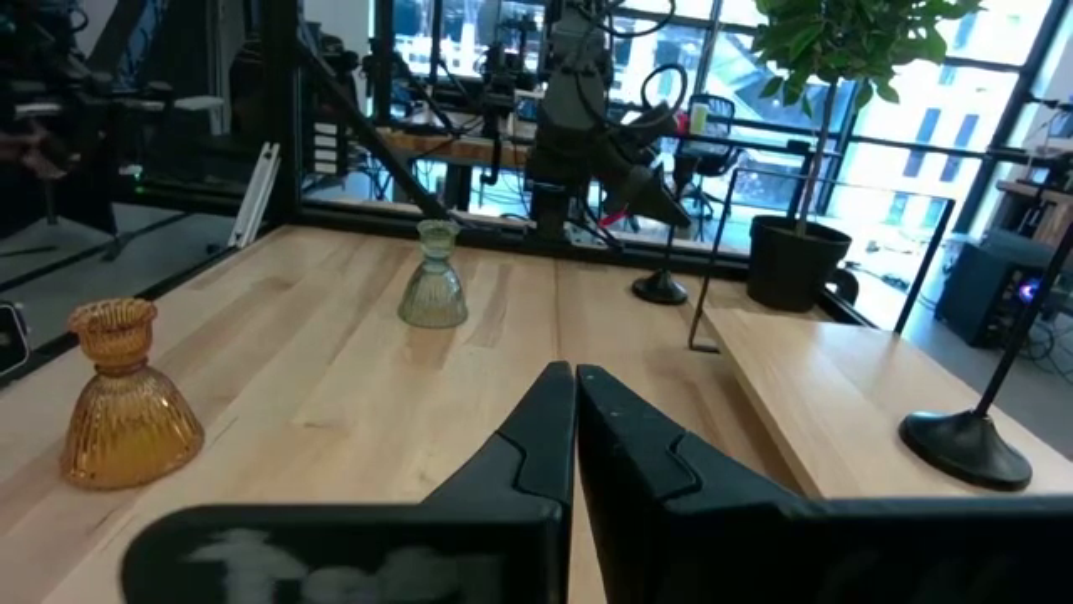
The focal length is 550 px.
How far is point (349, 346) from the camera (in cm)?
47.4
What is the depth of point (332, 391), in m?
0.407
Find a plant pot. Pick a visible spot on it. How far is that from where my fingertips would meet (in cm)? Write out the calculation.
Where the fingertips would meet: at (584, 395), depth: about 10.9 cm
Plant pot: at (792, 260), depth: about 67.1 cm
Ahead = object depth - fingertip depth = 67.1 - 10.9 = 56.2 cm
Right of the fingertips: about 31.0 cm
Down from the fingertips: about -6.9 cm
Straight-line distance = sqrt(ahead^2 + right^2 + down^2) = sqrt(56.2^2 + 31.0^2 + (-6.9)^2) = 64.6 cm
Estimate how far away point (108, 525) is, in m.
0.274
